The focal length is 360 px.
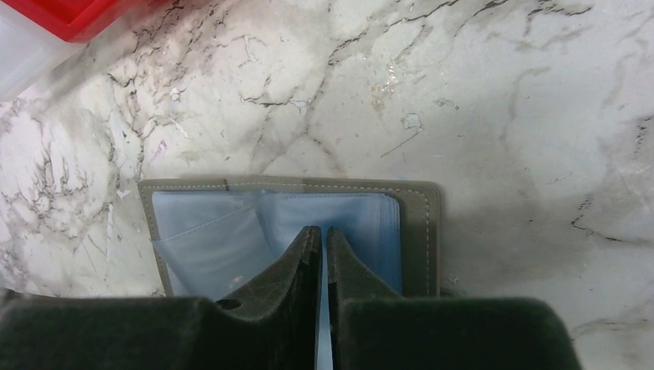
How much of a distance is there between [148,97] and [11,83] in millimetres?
91

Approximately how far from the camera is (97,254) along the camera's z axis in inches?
11.69

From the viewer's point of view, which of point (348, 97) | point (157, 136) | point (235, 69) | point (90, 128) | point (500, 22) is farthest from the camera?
point (90, 128)

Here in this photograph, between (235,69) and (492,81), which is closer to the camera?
(492,81)

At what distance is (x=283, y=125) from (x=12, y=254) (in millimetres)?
453

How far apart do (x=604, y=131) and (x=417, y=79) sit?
2.21 inches

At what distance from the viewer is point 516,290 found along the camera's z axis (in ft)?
0.394

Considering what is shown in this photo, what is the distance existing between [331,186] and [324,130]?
0.076 ft

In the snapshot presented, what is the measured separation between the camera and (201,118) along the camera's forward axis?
18.6 centimetres

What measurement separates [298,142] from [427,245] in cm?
6.7

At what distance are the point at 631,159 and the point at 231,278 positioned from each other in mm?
169

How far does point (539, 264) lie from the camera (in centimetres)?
11.4

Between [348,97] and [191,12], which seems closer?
[348,97]

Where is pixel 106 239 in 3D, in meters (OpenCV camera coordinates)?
(-0.169, 0.042, 0.281)

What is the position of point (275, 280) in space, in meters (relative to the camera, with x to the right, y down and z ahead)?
(-0.013, 0.024, 0.090)

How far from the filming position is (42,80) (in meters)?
0.272

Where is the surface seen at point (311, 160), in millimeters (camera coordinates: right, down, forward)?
(-6, -10, 154)

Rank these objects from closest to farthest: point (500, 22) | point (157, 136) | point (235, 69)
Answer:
point (500, 22) → point (235, 69) → point (157, 136)

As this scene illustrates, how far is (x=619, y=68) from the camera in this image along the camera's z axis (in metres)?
0.092

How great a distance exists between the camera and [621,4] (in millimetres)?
89

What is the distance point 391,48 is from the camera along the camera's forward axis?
0.406 feet

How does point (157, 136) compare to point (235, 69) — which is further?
point (157, 136)

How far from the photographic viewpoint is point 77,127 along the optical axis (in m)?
0.260
